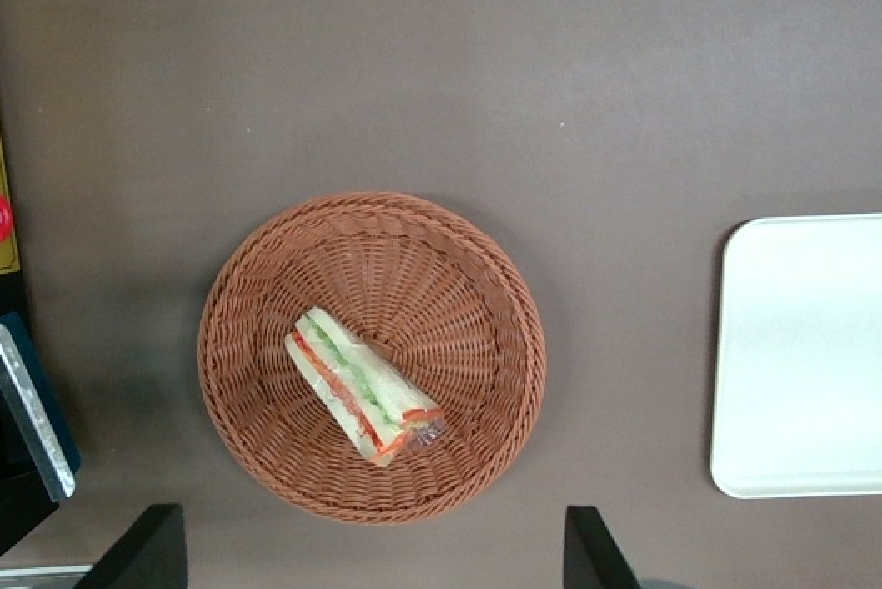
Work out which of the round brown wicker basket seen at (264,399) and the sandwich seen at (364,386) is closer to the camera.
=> sandwich
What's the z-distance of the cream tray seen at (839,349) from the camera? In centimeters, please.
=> 58.2
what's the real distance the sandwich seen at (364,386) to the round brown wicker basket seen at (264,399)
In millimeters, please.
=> 137
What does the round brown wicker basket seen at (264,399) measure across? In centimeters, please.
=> 29.3
